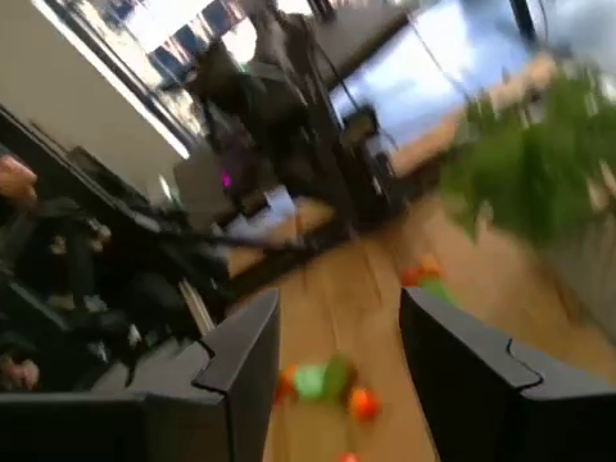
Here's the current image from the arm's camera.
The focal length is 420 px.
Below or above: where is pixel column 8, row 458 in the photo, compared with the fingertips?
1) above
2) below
2
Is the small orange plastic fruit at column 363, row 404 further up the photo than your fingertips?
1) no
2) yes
1
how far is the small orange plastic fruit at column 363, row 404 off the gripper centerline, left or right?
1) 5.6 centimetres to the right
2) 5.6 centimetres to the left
1
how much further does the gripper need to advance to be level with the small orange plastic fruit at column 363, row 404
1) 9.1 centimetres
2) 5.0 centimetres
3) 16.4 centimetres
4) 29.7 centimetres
4
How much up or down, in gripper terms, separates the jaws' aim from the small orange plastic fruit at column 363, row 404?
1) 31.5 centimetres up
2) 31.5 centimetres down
2
